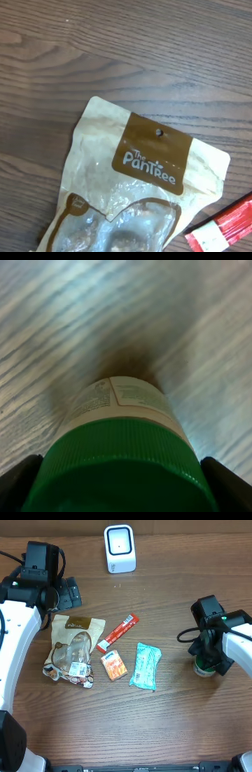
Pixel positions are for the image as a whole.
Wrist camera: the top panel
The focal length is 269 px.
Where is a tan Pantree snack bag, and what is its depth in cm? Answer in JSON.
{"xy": [136, 173], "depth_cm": 24.5}
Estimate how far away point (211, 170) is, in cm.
27.1
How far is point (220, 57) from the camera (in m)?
0.289
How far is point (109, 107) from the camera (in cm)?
27.9
